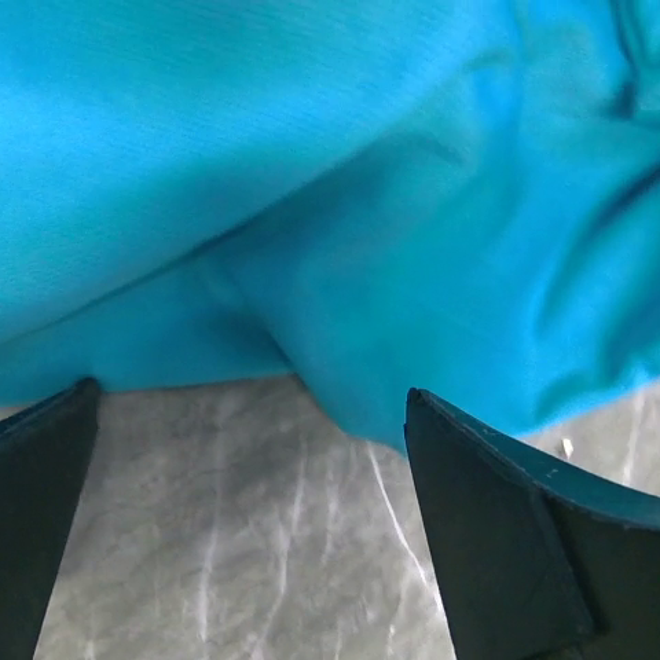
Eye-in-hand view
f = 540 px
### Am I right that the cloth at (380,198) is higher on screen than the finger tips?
Yes.

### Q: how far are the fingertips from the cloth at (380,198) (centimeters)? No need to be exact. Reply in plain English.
The cloth at (380,198) lies roughly 7 centimeters from the fingertips.

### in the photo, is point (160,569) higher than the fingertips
No.

